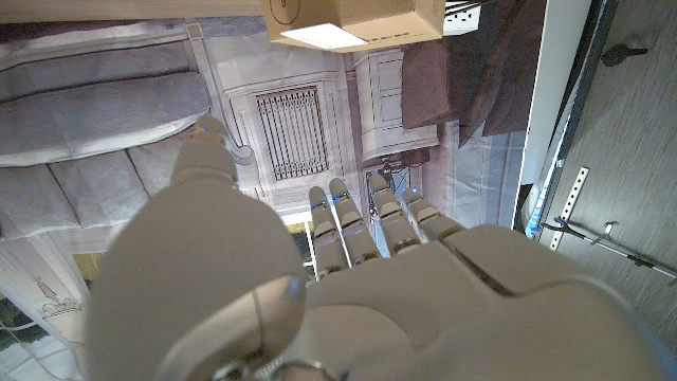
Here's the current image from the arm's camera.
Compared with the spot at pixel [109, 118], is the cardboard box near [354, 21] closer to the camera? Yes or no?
Yes.
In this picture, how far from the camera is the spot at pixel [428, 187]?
About 0.672 metres.
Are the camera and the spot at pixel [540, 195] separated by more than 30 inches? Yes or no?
Yes.
